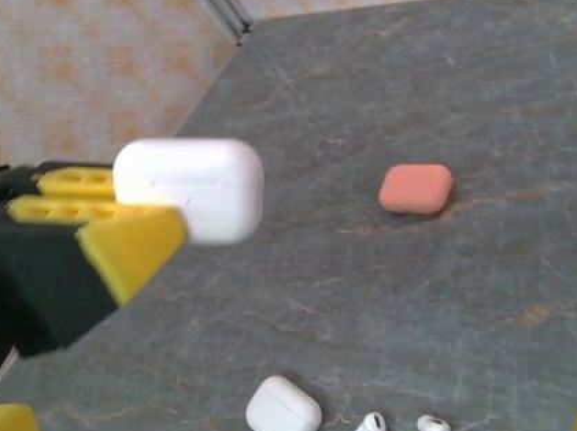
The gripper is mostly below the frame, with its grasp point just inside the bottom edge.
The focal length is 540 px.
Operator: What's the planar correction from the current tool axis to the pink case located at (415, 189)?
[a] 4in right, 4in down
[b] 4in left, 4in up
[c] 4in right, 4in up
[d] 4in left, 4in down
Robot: a
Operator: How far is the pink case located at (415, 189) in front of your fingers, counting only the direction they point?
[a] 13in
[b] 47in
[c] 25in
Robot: a
